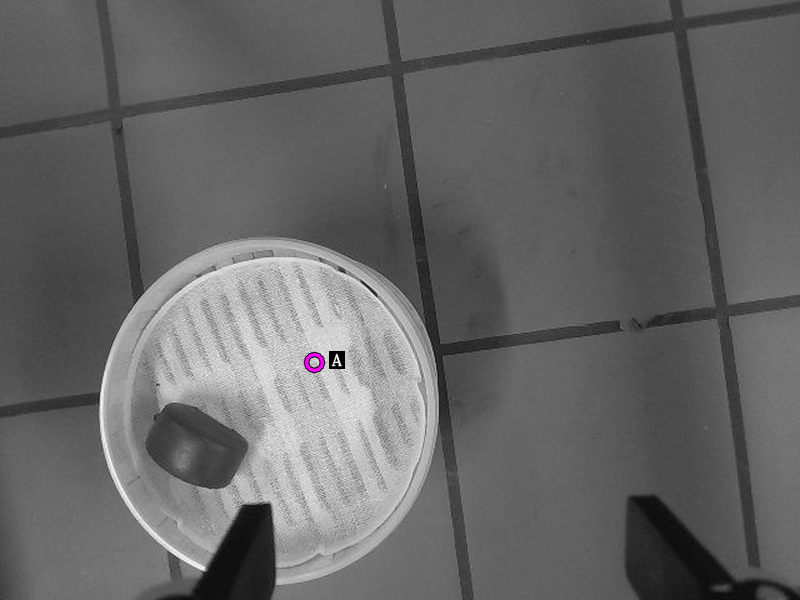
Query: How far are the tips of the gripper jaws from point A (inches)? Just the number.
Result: 10.0
